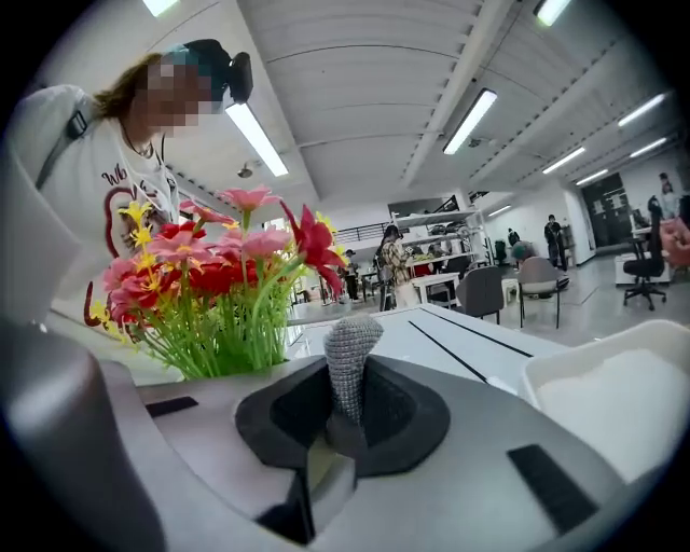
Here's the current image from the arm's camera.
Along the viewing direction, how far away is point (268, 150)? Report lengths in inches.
About 59.3 inches.
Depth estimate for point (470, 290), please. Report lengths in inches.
Depth: 44.7 inches.
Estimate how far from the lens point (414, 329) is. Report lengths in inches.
It's roughly 14.0 inches from the lens.
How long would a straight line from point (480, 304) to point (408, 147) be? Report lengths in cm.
Roughly 267.6 centimetres.
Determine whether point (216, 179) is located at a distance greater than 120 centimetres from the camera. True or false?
True
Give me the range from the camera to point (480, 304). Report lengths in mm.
1126 millimetres, roughly.
